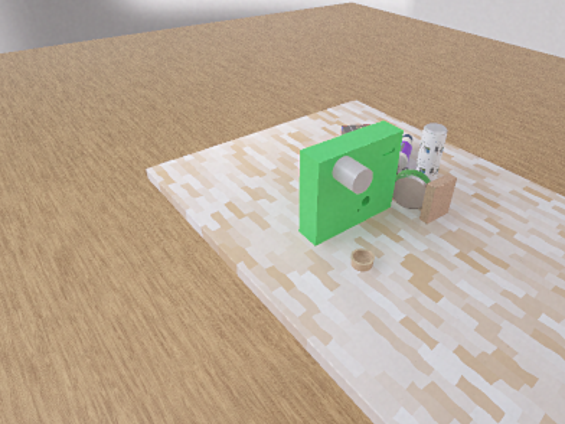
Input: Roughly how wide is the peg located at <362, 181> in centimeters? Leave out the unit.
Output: 4.8
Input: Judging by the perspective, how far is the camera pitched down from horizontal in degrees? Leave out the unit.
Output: 38
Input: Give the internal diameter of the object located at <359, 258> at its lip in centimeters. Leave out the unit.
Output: 3.5
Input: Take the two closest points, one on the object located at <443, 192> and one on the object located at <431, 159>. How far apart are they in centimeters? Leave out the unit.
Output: 9.9
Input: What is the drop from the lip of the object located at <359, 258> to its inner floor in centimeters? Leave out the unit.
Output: 1.5
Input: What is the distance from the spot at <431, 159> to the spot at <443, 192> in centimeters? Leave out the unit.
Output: 13.8
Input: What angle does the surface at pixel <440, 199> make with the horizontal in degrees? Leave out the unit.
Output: 89
